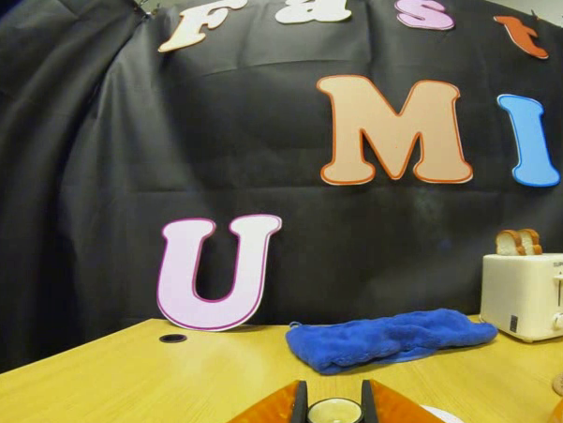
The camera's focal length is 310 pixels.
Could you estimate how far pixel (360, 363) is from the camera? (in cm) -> The camera is 36.3 centimeters from pixel (360, 363).
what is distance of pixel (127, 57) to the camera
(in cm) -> It's 74.8 centimeters away.
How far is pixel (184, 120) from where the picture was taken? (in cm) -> That's 74.2 centimeters.
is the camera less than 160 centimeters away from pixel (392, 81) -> Yes.
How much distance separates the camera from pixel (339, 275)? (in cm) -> Maybe 62.0 centimeters.
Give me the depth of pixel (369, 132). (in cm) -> Maybe 64.1 centimeters.
